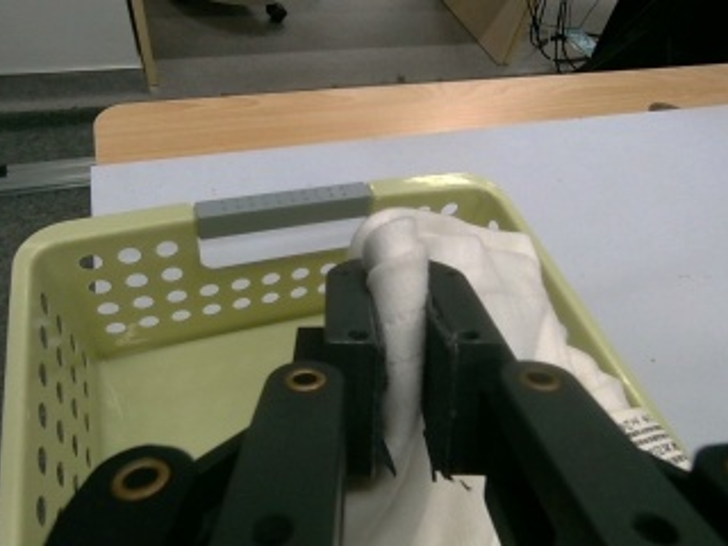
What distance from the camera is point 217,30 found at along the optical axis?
1.543m

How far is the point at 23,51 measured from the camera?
112.3 cm

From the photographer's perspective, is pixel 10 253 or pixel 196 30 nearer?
pixel 10 253

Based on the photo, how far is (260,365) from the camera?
0.254m

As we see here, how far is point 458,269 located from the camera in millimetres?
116

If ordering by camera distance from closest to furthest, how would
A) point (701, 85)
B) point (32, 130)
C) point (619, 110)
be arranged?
1. point (619, 110)
2. point (701, 85)
3. point (32, 130)

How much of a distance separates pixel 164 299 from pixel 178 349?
0.120 feet

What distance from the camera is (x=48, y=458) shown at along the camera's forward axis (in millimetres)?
154

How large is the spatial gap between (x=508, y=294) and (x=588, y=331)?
4.23 inches

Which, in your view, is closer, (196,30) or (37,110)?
(37,110)

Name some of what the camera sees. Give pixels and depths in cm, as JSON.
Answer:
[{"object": "fabric", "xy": [401, 299], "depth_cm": 9.5}]

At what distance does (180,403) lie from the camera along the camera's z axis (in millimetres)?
234

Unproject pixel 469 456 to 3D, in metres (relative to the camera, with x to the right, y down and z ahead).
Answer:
(0.017, 0.030, 0.081)

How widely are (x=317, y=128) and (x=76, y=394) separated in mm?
287

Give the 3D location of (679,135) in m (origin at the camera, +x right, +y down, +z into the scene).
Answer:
(0.288, -0.126, 0.465)

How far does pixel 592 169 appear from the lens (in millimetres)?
410

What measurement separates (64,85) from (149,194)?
120.1 centimetres

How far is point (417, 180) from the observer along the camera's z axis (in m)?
0.240
